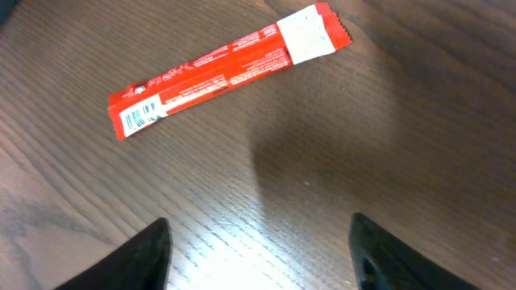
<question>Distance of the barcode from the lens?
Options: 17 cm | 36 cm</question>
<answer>17 cm</answer>
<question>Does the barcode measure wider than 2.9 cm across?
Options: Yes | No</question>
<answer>No</answer>
